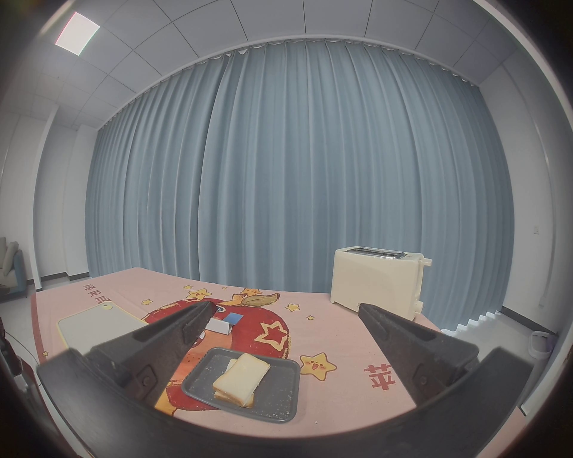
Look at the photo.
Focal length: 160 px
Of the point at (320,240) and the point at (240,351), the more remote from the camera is the point at (320,240).
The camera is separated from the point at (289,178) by 38.5 inches.
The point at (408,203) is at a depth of 34.1 inches.
